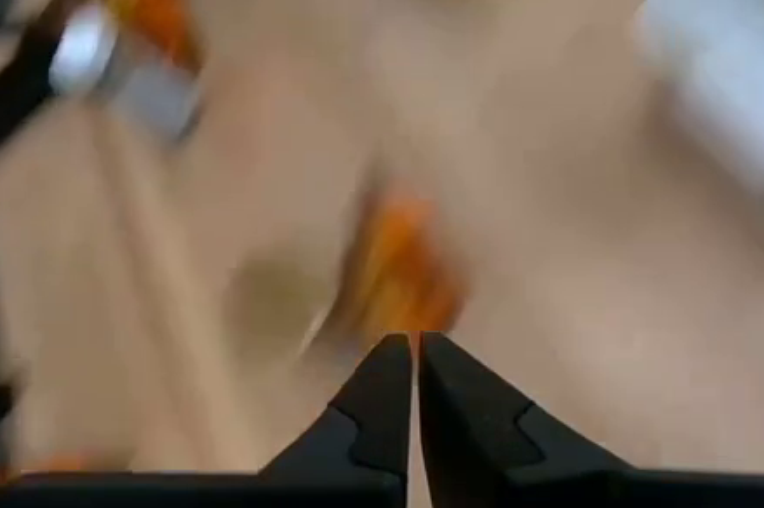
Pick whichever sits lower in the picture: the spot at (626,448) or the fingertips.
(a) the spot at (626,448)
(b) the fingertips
(a) the spot at (626,448)
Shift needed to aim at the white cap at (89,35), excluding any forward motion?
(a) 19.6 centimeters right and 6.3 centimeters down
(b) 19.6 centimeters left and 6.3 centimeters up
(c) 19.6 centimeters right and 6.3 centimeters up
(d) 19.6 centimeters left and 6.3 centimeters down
(b) 19.6 centimeters left and 6.3 centimeters up
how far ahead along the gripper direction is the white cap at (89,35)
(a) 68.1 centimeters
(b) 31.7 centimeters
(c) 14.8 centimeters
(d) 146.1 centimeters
(b) 31.7 centimeters
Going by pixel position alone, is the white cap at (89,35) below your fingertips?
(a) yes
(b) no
(b) no
